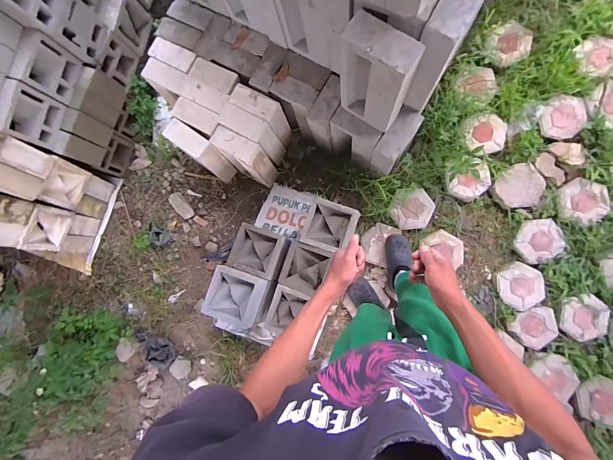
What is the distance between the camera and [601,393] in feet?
4.277

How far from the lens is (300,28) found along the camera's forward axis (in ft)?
3.479

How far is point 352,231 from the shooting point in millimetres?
1269

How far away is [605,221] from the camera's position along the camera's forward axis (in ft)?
4.350

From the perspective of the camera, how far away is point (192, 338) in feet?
5.316

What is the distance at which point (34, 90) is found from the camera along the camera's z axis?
1.169 m

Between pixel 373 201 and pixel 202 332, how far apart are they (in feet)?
3.716

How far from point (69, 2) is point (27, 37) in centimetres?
21.6

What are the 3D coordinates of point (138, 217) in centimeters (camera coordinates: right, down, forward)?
(-90.0, -6.8, 162.7)

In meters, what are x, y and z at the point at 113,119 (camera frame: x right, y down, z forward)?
(-0.943, -0.541, 1.483)

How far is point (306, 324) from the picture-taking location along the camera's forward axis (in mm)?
539

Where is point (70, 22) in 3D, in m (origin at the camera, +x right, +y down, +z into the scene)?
(-0.931, -0.819, 1.199)

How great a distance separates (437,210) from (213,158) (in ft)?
3.546

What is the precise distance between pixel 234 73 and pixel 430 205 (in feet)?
3.434

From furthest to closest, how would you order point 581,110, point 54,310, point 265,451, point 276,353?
point 54,310 > point 581,110 > point 276,353 > point 265,451

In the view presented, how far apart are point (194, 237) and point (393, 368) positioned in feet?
4.772

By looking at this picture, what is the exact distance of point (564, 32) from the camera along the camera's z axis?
1335 mm

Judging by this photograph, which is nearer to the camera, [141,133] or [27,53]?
[27,53]

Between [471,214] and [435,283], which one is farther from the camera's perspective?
[471,214]

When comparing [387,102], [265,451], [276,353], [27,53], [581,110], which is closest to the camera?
[265,451]

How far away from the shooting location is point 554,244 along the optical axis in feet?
4.479

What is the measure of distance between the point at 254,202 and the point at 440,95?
1.010m

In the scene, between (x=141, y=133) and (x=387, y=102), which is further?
(x=141, y=133)
